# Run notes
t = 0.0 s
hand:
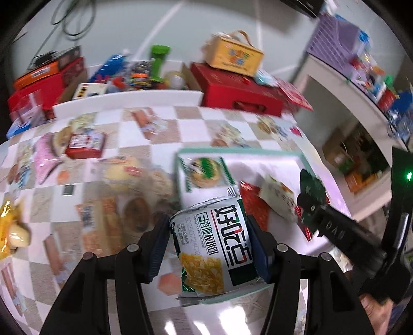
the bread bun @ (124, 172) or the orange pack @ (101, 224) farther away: The bread bun
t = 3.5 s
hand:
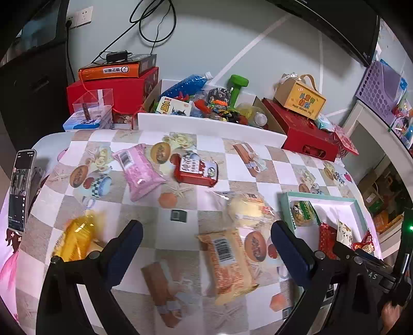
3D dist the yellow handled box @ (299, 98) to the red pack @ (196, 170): 55 cm
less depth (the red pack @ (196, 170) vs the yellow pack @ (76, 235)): The yellow pack
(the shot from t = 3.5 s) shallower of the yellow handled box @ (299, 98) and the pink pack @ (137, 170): The pink pack
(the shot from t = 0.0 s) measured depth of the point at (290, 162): 34 cm
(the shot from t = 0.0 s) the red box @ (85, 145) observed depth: 21 cm
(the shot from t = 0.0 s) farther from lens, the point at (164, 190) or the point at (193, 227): The point at (164, 190)
